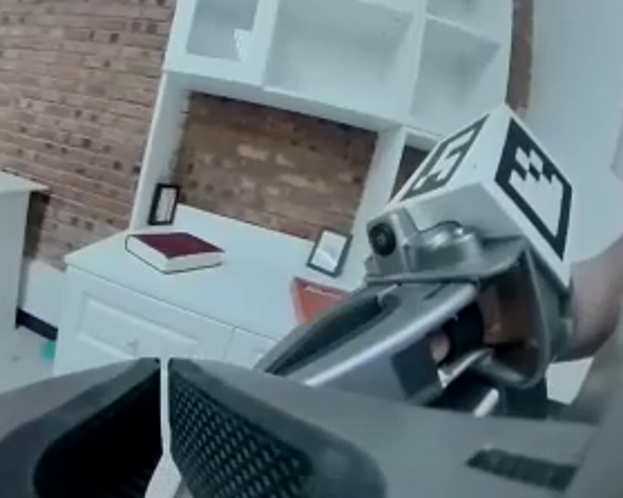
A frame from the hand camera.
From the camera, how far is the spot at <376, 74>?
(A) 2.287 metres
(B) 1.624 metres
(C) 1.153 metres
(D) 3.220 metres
C
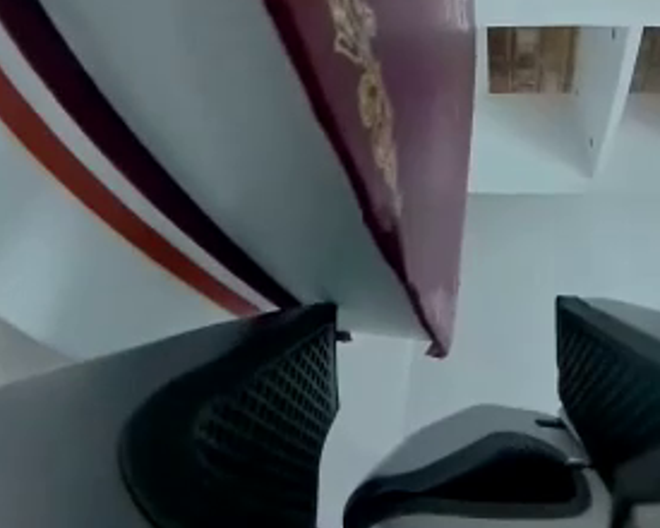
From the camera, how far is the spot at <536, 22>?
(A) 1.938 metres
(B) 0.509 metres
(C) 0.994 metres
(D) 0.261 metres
D
